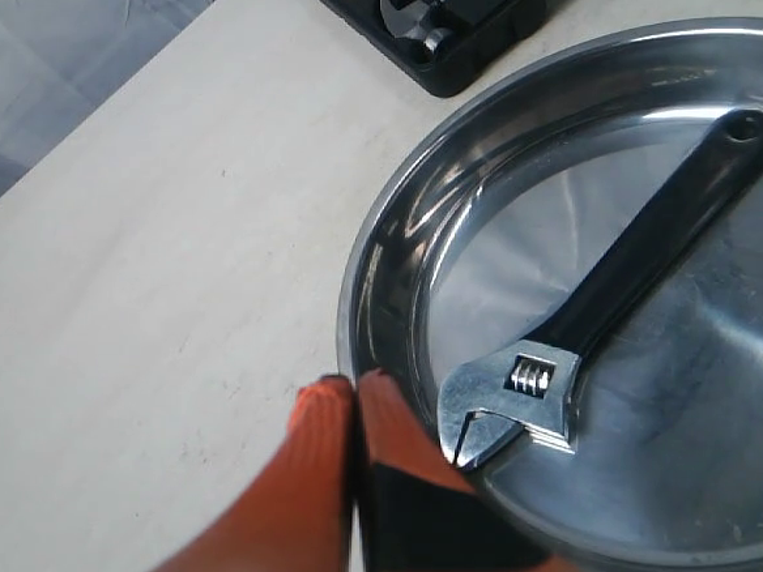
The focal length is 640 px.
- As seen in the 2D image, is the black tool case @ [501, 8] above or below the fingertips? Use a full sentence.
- In the 2D image, the black tool case @ [501, 8] is above the fingertips.
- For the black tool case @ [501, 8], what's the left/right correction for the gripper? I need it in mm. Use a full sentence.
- To line the gripper up with the black tool case @ [501, 8], it needs to move 83 millimetres right.
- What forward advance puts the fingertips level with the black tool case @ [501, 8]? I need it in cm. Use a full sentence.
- Along the gripper's pointing direction, the black tool case @ [501, 8] lies ahead of the fingertips by 27.8 centimetres.
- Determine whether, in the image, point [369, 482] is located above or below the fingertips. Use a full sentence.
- In the image, point [369, 482] is below the fingertips.
